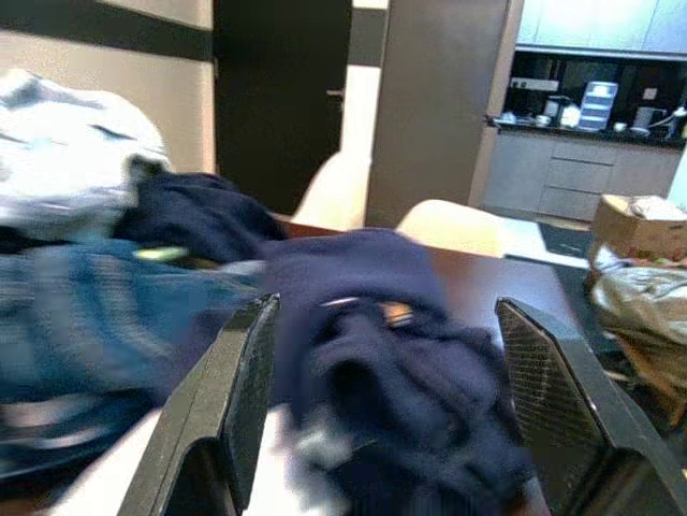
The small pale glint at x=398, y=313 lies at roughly 214 mm from the camera.
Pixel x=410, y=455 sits 167 mm from the camera.
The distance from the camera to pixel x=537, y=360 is 89 mm.
